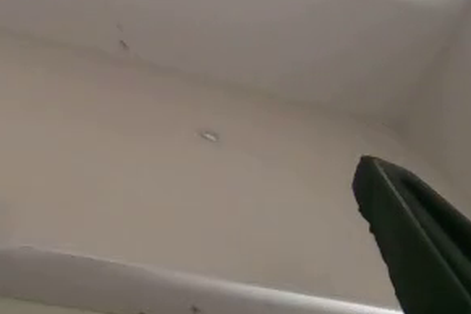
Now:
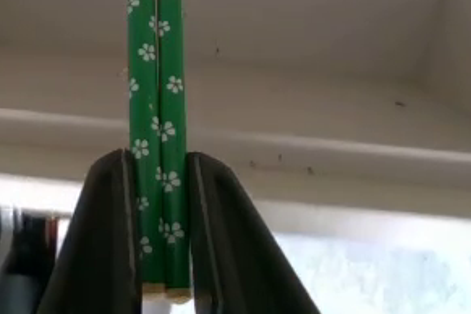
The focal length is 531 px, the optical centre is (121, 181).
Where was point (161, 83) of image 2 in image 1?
moved
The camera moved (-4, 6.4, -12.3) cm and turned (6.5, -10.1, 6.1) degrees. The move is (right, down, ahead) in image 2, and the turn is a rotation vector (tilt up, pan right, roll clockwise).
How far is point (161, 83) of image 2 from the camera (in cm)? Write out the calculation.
Match in image 1: it moved, so can't triangulate
Depth by eye ≈ 12.5 cm
